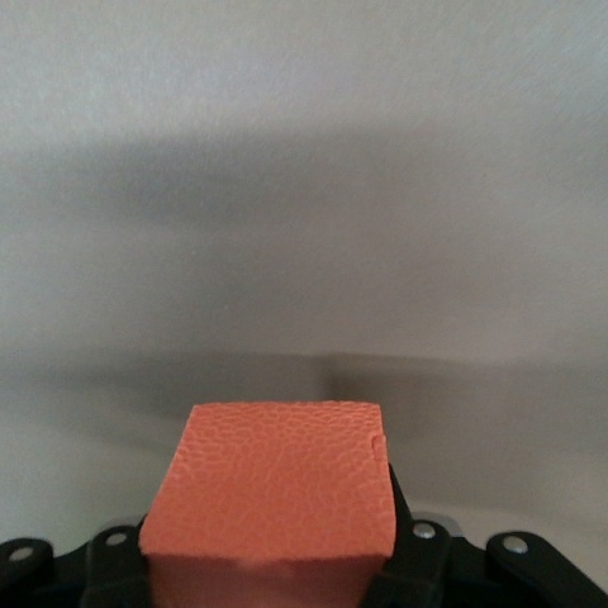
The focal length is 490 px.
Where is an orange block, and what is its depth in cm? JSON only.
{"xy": [272, 513], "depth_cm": 11.3}
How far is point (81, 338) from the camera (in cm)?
23.1
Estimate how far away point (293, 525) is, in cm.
11.0
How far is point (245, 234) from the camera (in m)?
0.191
